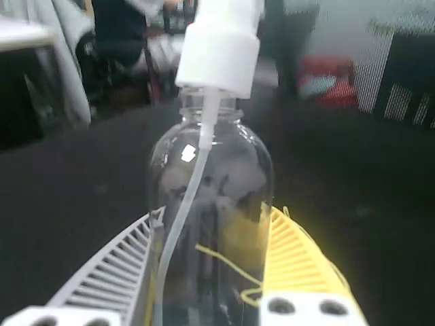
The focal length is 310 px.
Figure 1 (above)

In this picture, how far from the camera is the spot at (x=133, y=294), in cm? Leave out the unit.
8.4

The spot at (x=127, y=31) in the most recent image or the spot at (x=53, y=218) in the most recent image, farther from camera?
spot at (x=127, y=31) in the most recent image

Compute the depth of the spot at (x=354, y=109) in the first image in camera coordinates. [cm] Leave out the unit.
45.9

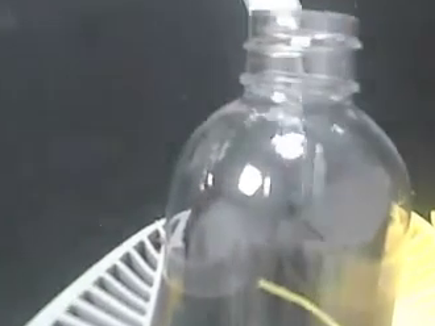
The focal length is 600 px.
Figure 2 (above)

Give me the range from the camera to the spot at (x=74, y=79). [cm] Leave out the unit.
26.2

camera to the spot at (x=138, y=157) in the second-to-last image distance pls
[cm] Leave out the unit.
35.0

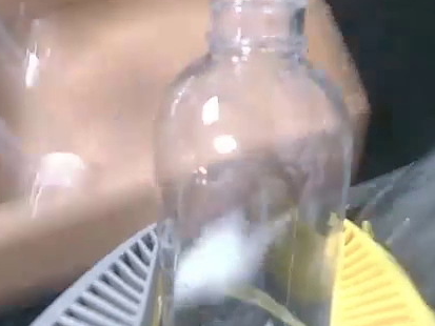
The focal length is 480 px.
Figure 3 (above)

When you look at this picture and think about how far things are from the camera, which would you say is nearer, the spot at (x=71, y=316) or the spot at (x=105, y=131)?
spot at (x=71, y=316)

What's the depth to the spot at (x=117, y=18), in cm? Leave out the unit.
30.4

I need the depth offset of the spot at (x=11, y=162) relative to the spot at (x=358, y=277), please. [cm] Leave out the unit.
14.9

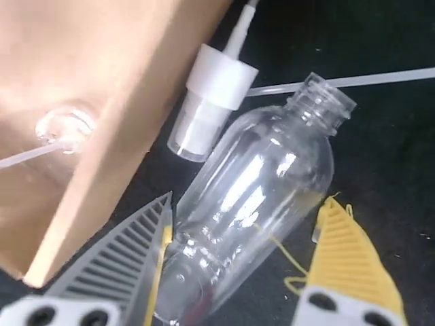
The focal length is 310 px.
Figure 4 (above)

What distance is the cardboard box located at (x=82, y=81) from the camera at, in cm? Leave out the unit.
16.5

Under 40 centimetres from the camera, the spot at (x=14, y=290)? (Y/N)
Y

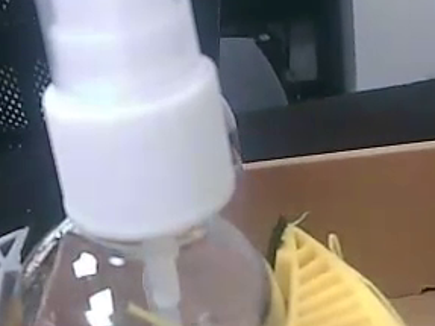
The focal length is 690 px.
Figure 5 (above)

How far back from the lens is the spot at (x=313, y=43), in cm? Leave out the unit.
152.4

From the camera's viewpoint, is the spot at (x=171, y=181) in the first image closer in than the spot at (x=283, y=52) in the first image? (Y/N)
Y

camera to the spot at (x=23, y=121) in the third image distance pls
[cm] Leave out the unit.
26.9

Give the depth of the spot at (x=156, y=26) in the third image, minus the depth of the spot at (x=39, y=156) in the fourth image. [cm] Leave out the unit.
10.3

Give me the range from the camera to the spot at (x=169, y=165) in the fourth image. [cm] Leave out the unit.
16.6

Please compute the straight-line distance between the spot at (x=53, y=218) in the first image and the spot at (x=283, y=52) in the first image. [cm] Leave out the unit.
40.1

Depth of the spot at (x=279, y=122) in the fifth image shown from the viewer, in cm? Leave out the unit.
36.2

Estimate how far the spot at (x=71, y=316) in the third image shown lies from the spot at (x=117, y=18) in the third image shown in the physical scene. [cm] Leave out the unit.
24.5

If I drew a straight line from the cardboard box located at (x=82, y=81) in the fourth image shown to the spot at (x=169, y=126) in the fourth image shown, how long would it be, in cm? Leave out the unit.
5.3

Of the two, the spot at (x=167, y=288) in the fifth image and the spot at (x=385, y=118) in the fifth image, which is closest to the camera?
spot at (x=167, y=288) in the fifth image

